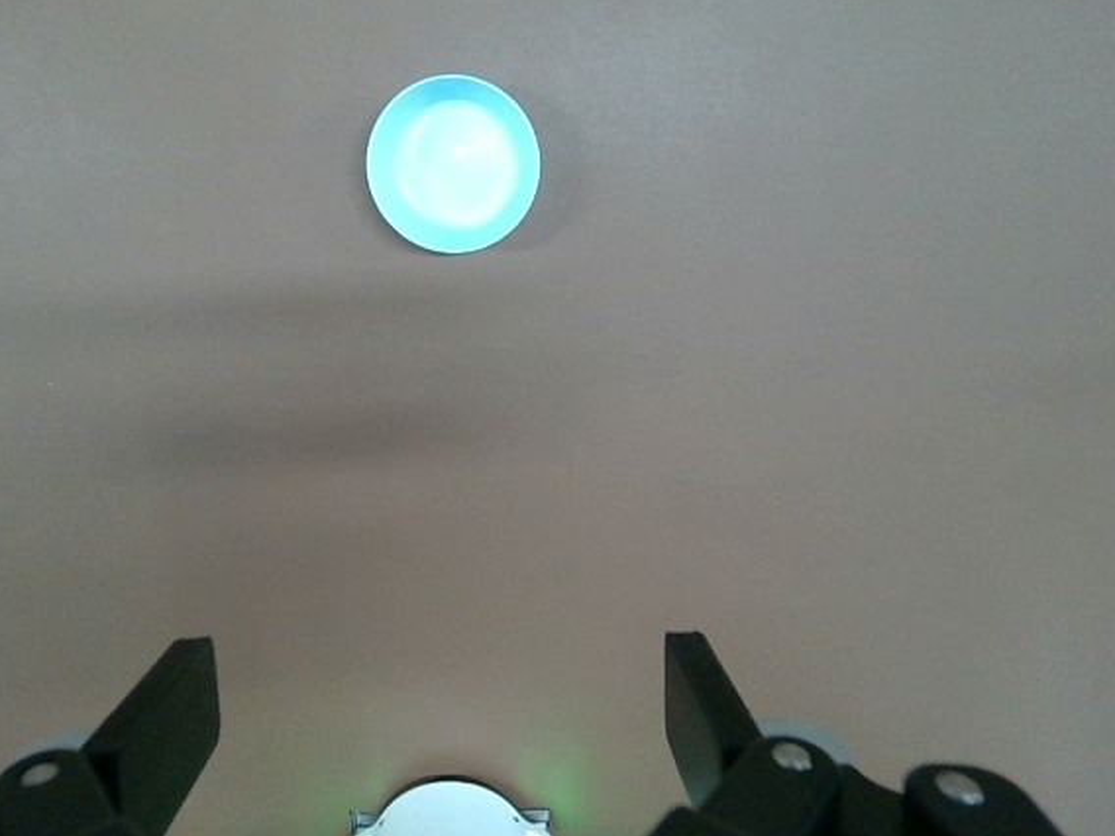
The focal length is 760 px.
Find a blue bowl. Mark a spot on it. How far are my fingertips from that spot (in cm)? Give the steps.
Where the fingertips would meet: at (441, 646), depth ≈ 16.4 cm
Blue bowl: at (454, 146), depth ≈ 56.3 cm
Forward = object depth - fingertip depth = 56.3 - 16.4 = 39.9 cm
Right of the fingertips ≈ -1.7 cm
Down from the fingertips ≈ -22.6 cm
Distance = √(forward² + right² + down²) = √(39.9² + (-1.7)² + (-22.6)²) = 45.9 cm
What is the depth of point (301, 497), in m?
0.629
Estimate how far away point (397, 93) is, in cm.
55.5
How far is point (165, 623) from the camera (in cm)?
65.3
